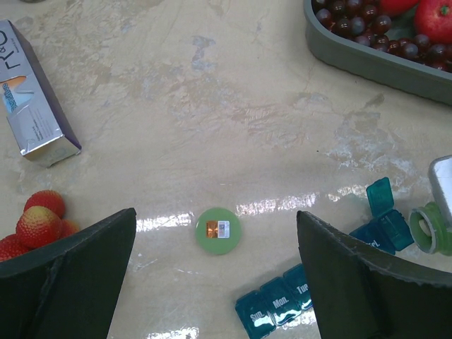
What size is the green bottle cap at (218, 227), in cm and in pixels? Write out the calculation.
Physical span ≈ 4.8 cm
Edges: (218, 207), (218, 253)
Span in the image = 253 - 207 = 46 px
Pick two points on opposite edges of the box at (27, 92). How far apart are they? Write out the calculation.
Physical span ≈ 5.6 cm
Edges: (4, 104), (48, 82)
Span in the image = √((48 - 4)² + (104 - 82)²) = 49 px
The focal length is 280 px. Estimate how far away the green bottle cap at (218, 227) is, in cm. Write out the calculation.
Depth = focal length · physical span / span in the image = 280 · 4.8 / 46 = 29.2 cm
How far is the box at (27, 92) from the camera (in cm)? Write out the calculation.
Depth = focal length · physical span / span in the image = 280 · 5.6 / 49 = 32.0 cm
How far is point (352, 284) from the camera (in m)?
0.082
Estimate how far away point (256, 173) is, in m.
0.327
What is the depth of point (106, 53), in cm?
37.3
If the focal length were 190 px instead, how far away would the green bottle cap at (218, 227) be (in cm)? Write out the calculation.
Depth = focal length · physical span / span in the image = 190 · 4.8 / 46 = 19.8 cm
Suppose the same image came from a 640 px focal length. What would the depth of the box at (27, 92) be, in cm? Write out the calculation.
Depth = focal length · physical span / span in the image = 640 · 5.6 / 49 = 73.1 cm
